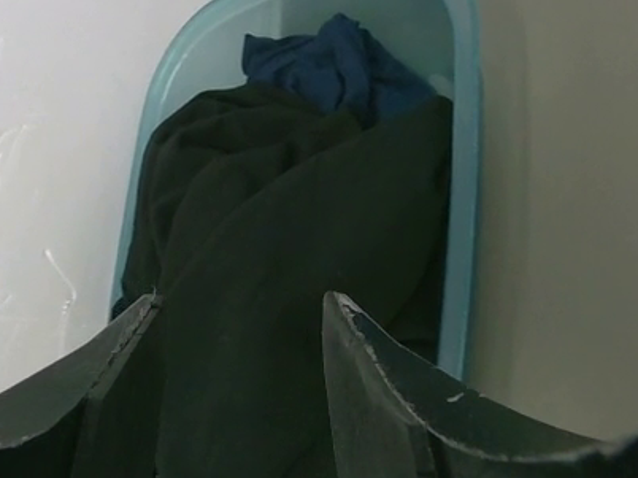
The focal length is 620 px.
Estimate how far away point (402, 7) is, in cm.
33.7
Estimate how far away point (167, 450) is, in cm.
30.8
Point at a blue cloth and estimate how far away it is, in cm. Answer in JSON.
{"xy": [338, 67], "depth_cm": 37.2}
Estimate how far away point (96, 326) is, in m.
0.413
